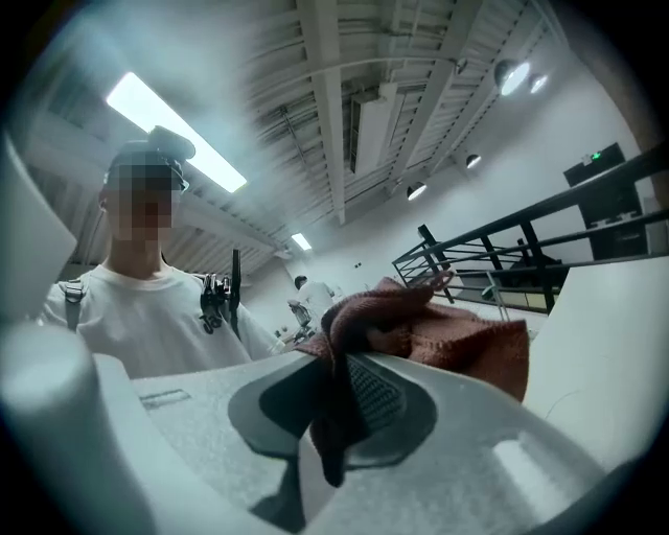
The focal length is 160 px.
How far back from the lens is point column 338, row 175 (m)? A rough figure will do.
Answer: That's 2.39 meters.
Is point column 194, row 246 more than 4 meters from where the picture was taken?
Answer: No
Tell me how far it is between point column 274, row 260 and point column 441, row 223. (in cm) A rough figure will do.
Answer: My estimate is 531 centimeters.
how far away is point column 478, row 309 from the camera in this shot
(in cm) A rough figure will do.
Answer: The camera is 137 centimeters from point column 478, row 309.
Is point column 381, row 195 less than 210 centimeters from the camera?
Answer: No
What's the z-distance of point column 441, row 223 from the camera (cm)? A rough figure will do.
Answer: Looks like 426 centimeters.
